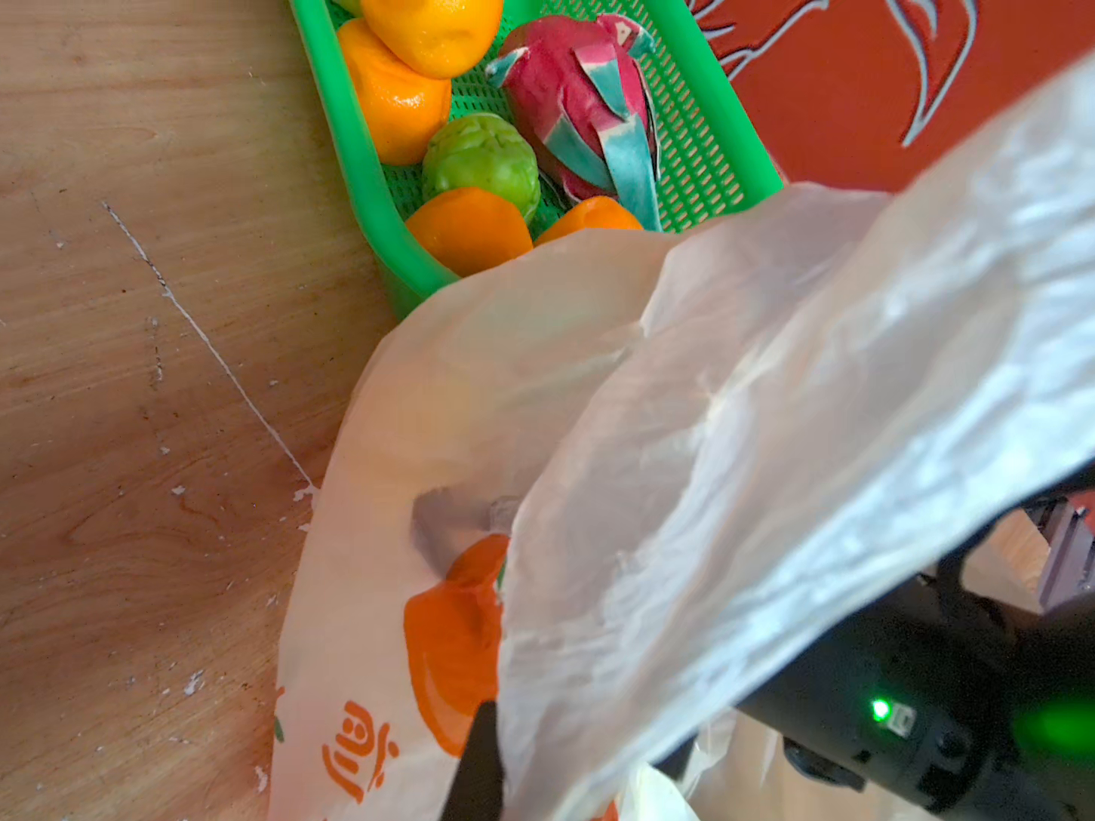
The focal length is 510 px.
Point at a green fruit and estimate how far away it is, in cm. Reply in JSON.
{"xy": [481, 155], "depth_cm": 26.8}
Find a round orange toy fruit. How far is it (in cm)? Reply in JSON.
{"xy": [406, 102], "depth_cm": 28.8}
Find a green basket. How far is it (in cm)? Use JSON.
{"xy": [718, 171], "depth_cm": 33.2}
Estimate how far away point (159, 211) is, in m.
0.26
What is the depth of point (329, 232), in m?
0.30
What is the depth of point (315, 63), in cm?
20.9
